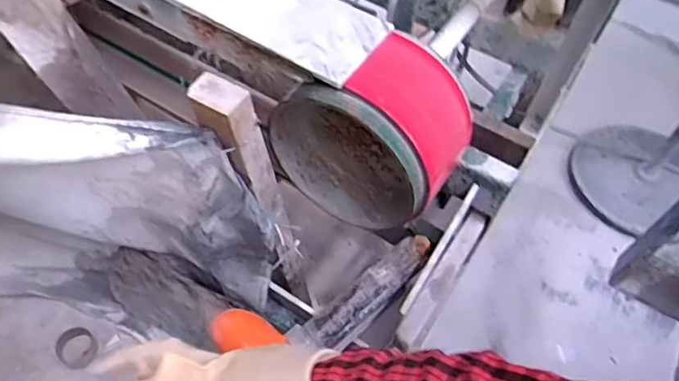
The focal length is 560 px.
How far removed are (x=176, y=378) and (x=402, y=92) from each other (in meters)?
0.465

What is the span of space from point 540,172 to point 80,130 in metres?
1.251

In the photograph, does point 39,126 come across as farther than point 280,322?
No

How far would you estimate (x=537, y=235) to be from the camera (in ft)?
5.074

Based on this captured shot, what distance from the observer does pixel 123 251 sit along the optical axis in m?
1.197

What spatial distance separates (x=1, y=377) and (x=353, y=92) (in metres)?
1.019

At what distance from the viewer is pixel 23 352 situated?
4.091 ft

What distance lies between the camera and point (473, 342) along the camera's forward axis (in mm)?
1343

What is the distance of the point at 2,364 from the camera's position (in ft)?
3.980

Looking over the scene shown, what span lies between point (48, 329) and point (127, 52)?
2.236 ft

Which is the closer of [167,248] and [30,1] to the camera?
[30,1]

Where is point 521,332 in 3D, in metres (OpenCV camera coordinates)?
(0.439, 0.344, 1.359)

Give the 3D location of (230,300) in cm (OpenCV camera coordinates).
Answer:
(-22.2, 22.4, 113.5)

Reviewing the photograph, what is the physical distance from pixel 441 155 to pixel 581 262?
87.8 cm

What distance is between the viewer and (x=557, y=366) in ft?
4.343

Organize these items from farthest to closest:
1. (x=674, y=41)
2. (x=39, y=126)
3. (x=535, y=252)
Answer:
(x=674, y=41) → (x=535, y=252) → (x=39, y=126)

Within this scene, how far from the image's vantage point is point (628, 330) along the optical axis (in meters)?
1.393

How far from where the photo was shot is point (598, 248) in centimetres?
151.3

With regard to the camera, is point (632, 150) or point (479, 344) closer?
point (479, 344)

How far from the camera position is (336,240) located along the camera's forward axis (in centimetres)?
151.9

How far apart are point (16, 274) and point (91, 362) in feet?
0.951

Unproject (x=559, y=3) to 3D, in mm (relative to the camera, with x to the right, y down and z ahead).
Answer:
(439, -374, 1141)

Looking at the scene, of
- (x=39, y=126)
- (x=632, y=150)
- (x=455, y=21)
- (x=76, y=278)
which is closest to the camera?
(x=39, y=126)
